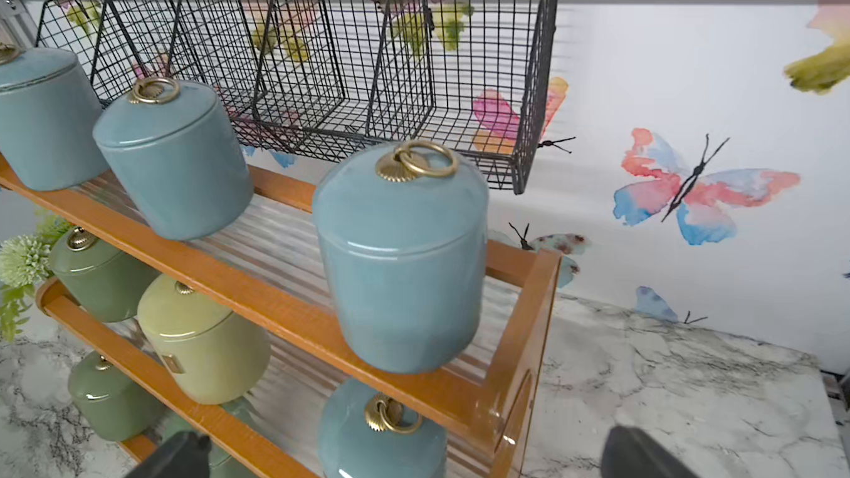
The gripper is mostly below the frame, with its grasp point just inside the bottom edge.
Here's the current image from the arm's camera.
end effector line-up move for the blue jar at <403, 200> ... Left by 0 centimeters, up by 2 centimeters
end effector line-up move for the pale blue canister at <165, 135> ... Left by 14 centimeters, up by 2 centimeters
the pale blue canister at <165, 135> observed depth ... 24 centimeters
